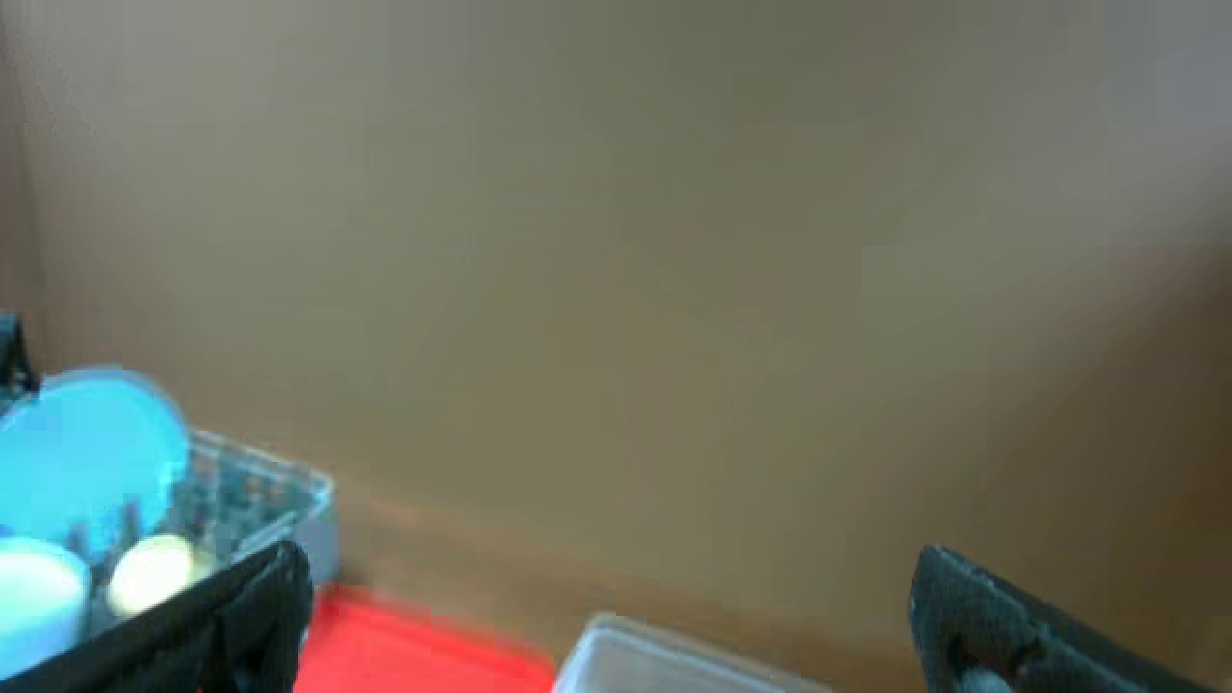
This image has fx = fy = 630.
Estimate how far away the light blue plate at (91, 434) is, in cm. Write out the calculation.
Physical size ≈ 19.0 cm
Edges: (94, 368), (94, 559)
Size in the image = 559 - 368 = 191 px
Depth = focal length · physical size / size in the image = 630 · 19.0 / 191 = 62.7 cm
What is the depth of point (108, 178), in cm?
82.4
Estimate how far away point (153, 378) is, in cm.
91.1
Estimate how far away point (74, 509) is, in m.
0.619
